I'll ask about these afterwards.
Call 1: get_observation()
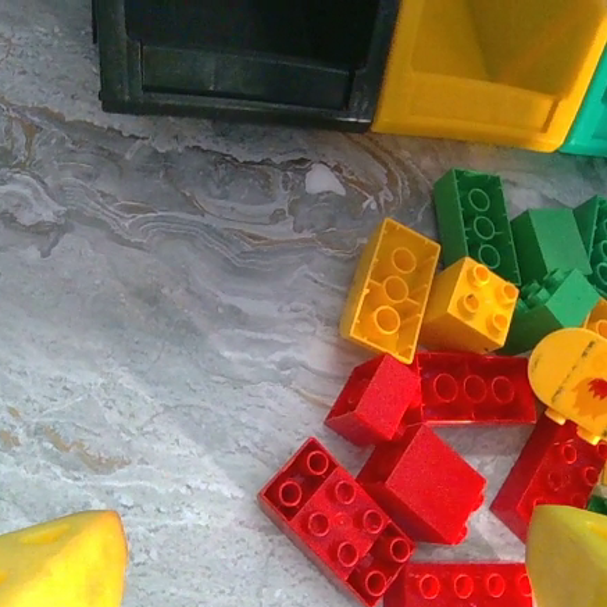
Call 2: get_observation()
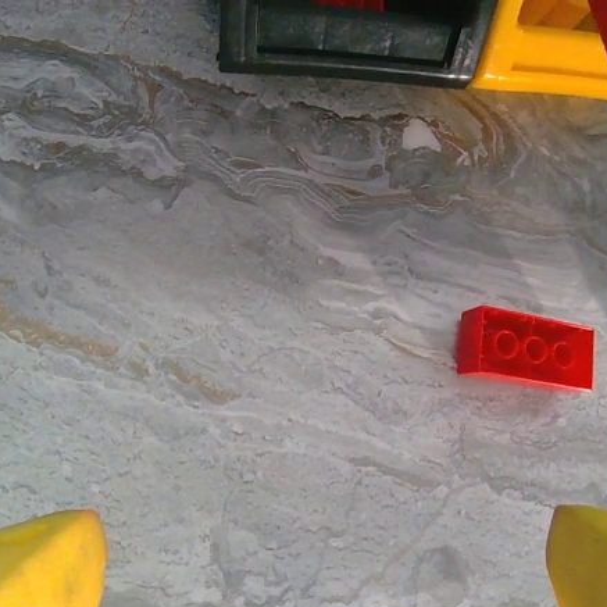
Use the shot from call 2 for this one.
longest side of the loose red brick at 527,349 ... 6.8 centimeters.
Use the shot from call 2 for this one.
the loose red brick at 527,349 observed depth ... 25.9 centimeters.
